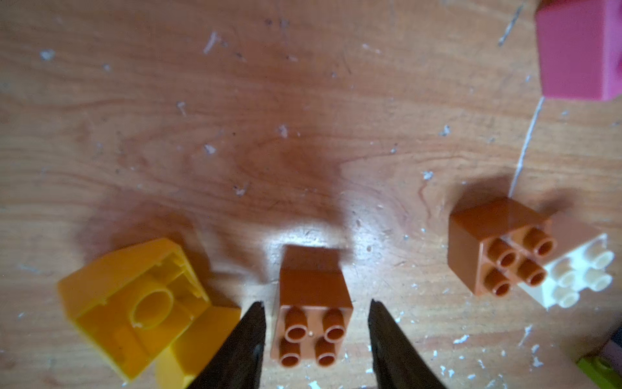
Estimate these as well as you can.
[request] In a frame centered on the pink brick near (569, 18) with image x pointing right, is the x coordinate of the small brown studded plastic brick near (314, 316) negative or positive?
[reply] negative
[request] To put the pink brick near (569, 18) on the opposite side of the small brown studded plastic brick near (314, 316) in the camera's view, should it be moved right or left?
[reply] left
